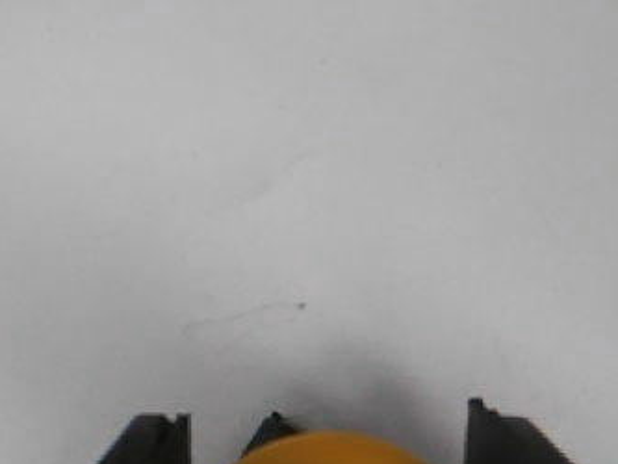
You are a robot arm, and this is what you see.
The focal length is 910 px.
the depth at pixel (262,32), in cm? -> roughly 19.5 cm
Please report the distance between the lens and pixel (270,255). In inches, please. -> roughly 7.3 in
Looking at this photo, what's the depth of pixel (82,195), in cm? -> roughly 18.7 cm
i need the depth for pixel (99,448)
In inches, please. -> roughly 7.0 in
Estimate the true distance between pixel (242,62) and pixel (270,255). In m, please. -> roughly 0.042 m
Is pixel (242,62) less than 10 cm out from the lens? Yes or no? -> no
